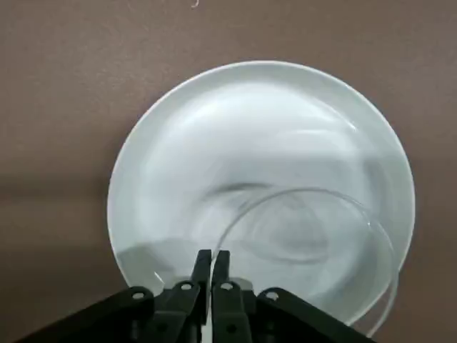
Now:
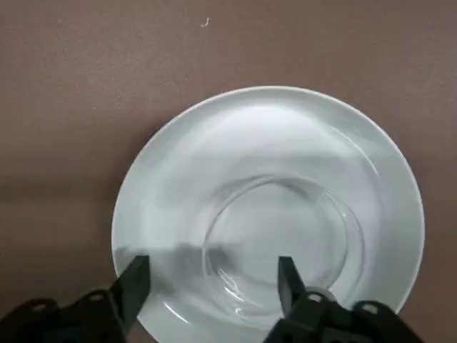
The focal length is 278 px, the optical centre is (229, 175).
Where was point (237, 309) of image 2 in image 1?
hidden
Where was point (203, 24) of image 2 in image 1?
[194, 5]
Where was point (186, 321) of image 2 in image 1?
hidden
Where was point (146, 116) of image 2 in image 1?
[138, 103]
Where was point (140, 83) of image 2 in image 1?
[131, 69]
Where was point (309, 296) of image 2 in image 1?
on the gripper
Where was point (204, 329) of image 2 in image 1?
hidden
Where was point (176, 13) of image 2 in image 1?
out of view
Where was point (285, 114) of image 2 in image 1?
[280, 99]
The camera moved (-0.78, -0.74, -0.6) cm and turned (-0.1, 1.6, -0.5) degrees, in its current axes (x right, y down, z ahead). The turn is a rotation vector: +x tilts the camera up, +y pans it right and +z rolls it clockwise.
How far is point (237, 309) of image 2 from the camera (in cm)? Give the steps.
Match in image 1: hidden, so can't triangulate
Depth by eye: about 19.0 cm
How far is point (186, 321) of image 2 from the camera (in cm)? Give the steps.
Match in image 1: hidden, so can't triangulate
Depth by eye: about 18.5 cm
